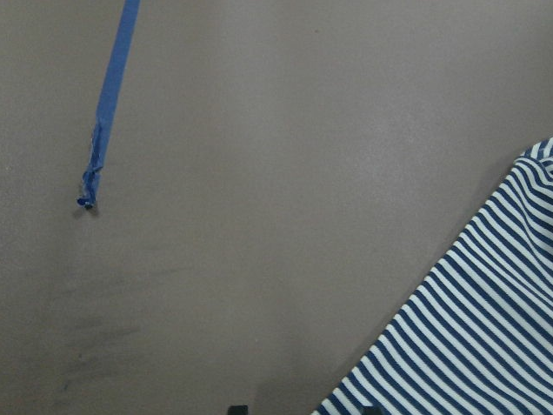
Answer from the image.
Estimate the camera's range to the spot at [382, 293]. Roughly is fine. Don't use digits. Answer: Nineteen centimetres.
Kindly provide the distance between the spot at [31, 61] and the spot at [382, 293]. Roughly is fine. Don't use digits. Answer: Twenty-four centimetres.
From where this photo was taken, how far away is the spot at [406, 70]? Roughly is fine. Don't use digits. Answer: Twenty-six centimetres.
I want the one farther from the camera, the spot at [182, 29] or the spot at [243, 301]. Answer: The spot at [182, 29].
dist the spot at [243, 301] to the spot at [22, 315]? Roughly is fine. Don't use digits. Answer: Nine centimetres.
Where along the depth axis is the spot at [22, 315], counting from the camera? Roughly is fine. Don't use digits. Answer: Seventeen centimetres.
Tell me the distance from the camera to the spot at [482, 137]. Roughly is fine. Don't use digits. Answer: Twenty-four centimetres.
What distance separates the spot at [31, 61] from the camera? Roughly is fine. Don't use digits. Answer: Twenty-four centimetres.
